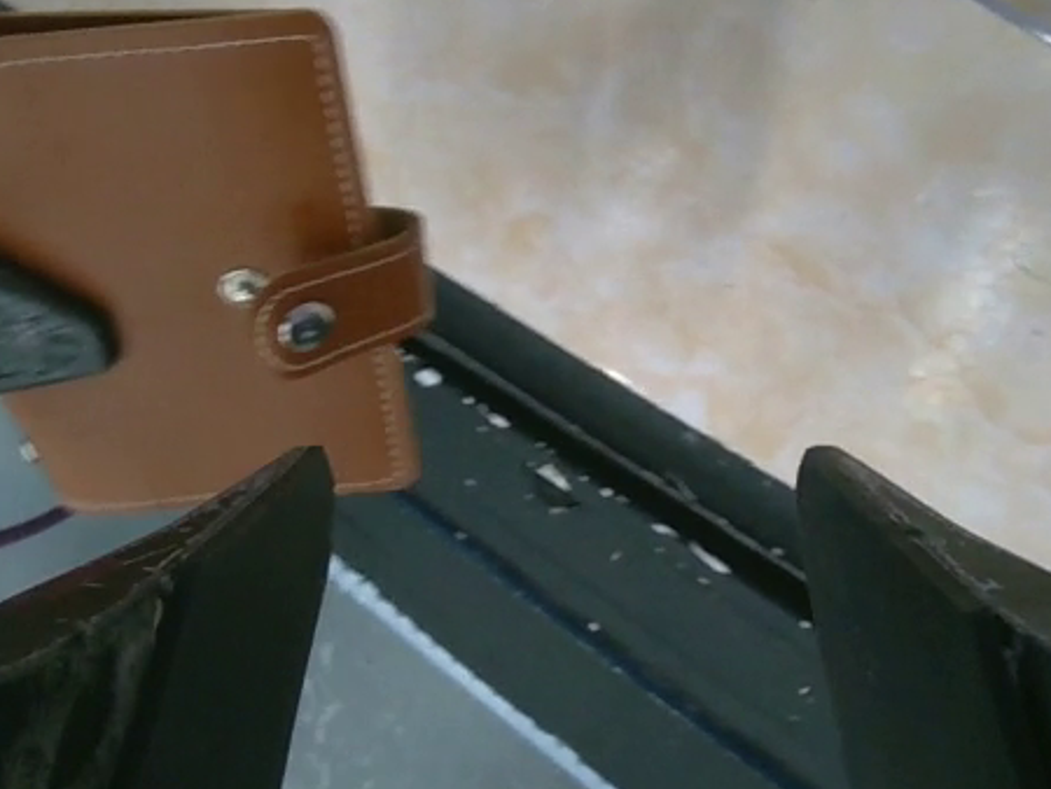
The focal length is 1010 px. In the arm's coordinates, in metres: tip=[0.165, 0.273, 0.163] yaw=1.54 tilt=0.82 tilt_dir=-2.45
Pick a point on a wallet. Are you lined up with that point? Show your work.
Wallet: at (127, 141)
Going straight down, the gripper lands at: (899, 268)
Offset right in the picture ≈ -0.080 m
Offset up in the picture ≈ 0.043 m
Picture right, in the arm's axes = (cos(yaw), sin(yaw)) = (cos(1.54), sin(1.54)) = (0.031, 1.000)
Picture up, in the arm's axes = (-sin(yaw), cos(yaw)) = (-1.000, 0.031)
Move = offset right * picture right + offset up * picture up = -0.080 * (0.031, 1.000) + 0.043 * (-1.000, 0.031) = (-0.045, -0.079) m
New position = tip + move = (0.165, 0.273) + (-0.045, -0.079) = (0.120, 0.194) m
Length of the move = sqrt((-0.045)^2 + (-0.079)^2) = 0.091 m
Lined up (within 0.02 m)? 0.091 >= 0.02, so no
